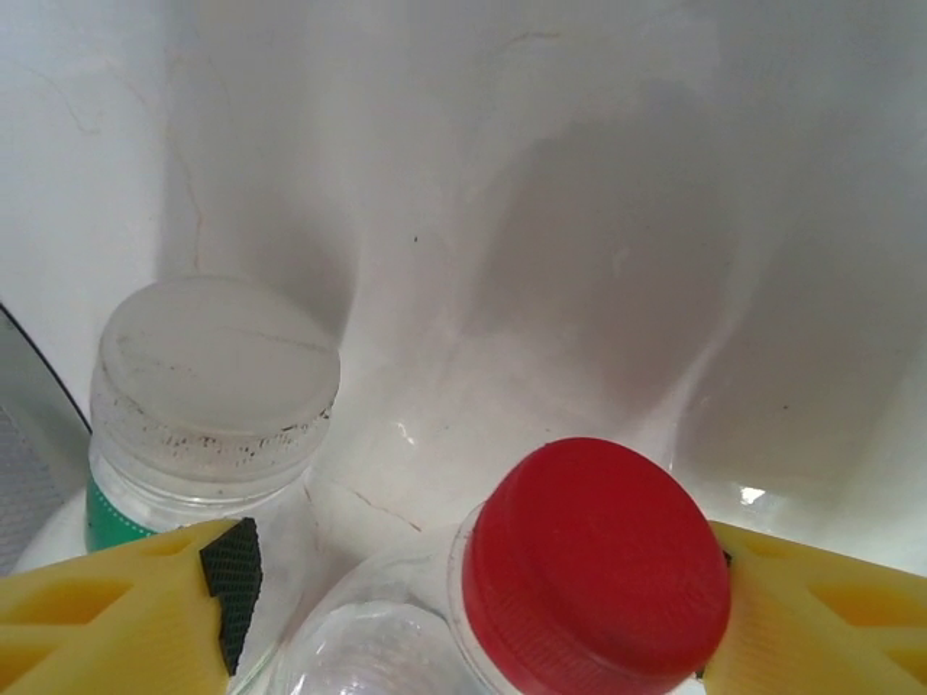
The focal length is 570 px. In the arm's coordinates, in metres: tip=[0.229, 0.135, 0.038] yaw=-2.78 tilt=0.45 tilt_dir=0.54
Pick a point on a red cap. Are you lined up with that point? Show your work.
Red cap: pixel (597, 590)
Going straight down, the gripper lands at: (524, 454)
Offset right in the picture ≈ 0.022 m
Offset up in the picture ≈ 0.022 m (measured parallel to the ground, though from here the point appears below the landing spot)
Picture right, in the arm's axes = (cos(yaw), sin(yaw)) = (cos(-2.78), sin(-2.78)) = (-0.935, -0.354)
Picture up, in the arm's axes = (-sin(yaw), cos(yaw)) = (0.354, -0.935)
Move = offset right × picture right + offset up × picture up = 0.022 × (-0.935, -0.354) + 0.022 × (0.354, -0.935) = (-0.013, -0.028) m
Target = tip + move = (0.229, 0.135) + (-0.013, -0.028) = (0.216, 0.107) m
Distance to move = √((-0.013)² + (-0.028)²) = 0.031 m
Lined up (within 0.02 m)? 0.031 ≥ 0.02, so no
